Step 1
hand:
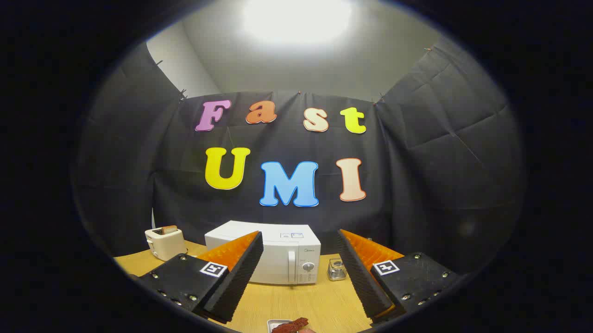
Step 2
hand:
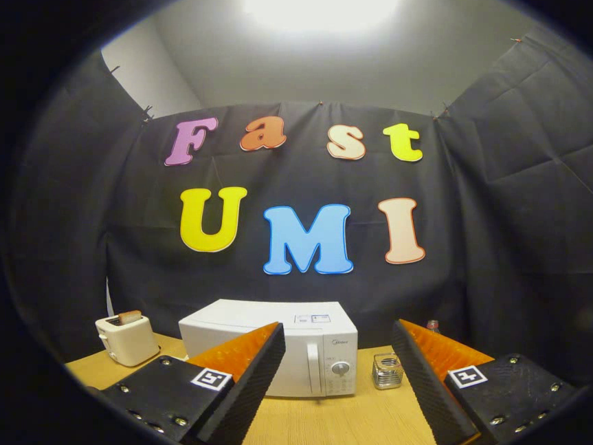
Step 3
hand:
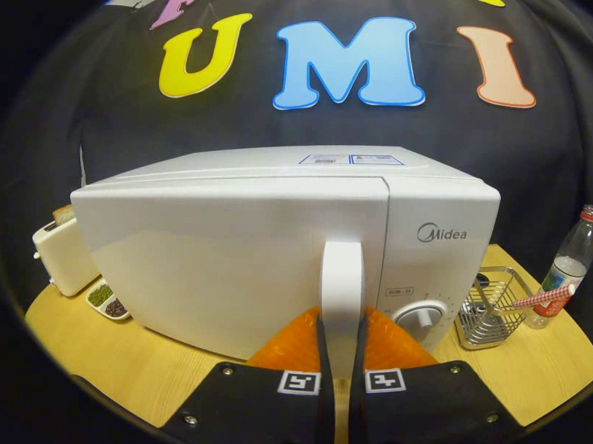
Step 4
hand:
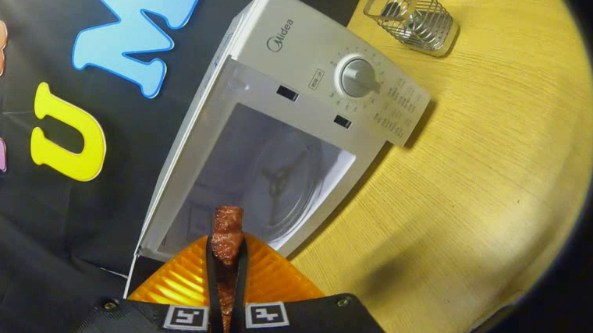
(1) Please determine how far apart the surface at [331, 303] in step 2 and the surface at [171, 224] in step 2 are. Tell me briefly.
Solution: About 76.7 cm apart.
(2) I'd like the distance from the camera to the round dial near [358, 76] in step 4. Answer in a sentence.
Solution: I'd estimate 21.1 cm.
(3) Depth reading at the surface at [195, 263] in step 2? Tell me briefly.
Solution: Depth: 85.7 cm.
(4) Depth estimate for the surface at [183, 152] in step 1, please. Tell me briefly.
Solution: Approximately 84.8 cm.
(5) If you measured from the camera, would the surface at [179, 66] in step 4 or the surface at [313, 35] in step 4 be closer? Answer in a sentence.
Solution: The nearer one is the surface at [313, 35] in step 4.
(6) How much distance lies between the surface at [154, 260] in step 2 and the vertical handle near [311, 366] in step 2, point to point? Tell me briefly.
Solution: Just about 83.1 cm.
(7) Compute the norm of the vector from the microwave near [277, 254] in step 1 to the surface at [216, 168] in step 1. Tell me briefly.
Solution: Somewhere around 72.9 cm.
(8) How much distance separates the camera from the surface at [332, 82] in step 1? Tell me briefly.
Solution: Somewhere near 188.6 cm.
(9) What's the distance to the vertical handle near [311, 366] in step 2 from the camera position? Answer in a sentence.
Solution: It's 37.0 cm away.
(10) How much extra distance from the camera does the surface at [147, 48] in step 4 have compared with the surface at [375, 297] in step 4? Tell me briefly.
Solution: 20.9 cm farther.
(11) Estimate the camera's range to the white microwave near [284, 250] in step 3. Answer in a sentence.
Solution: I'd say 13.3 cm.
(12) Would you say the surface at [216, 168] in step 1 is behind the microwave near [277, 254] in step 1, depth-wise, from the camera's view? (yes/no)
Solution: Yes
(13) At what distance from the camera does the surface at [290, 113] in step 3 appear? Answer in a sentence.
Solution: I'd say 49.4 cm.
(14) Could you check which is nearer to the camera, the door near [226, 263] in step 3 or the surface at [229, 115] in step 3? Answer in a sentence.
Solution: The nearer one is the door near [226, 263] in step 3.
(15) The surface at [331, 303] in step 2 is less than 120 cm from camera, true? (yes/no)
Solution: Yes
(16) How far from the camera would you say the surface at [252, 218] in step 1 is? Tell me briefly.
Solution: About 82.1 cm.
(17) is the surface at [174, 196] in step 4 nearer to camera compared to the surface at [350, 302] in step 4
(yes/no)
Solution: No
